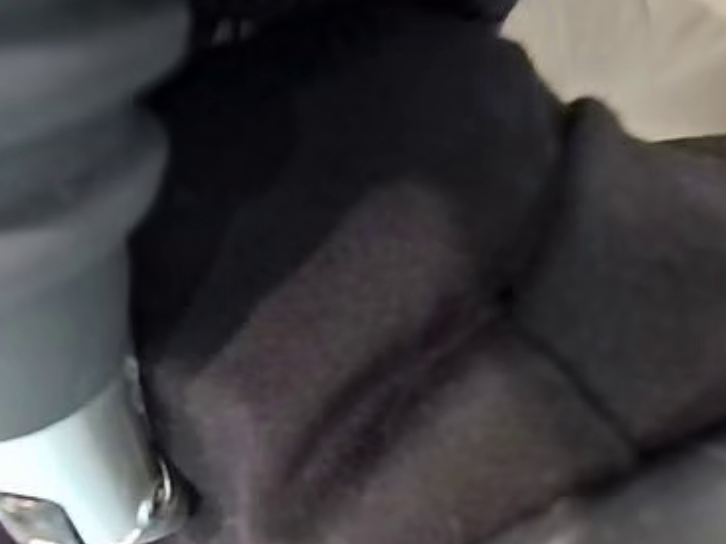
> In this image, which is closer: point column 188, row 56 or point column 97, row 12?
point column 97, row 12
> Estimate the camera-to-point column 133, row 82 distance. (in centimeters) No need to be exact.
about 7 centimetres
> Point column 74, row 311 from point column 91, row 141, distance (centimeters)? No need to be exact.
about 2 centimetres
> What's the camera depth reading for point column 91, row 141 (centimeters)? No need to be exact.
about 7 centimetres
